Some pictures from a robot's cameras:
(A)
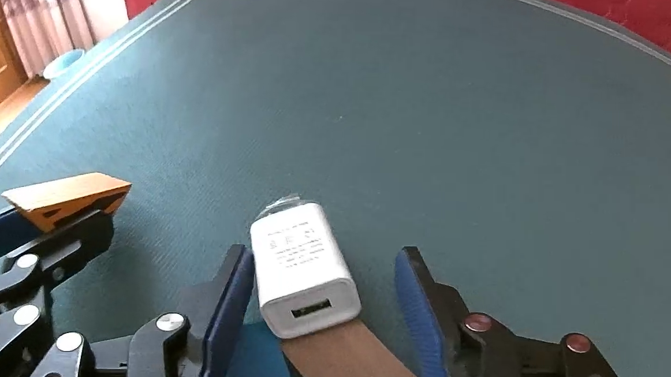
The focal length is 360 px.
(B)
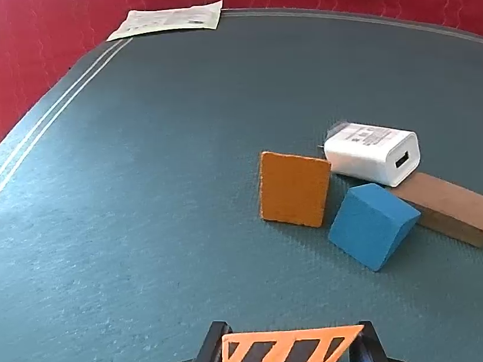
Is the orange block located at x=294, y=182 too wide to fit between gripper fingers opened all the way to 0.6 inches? Yes
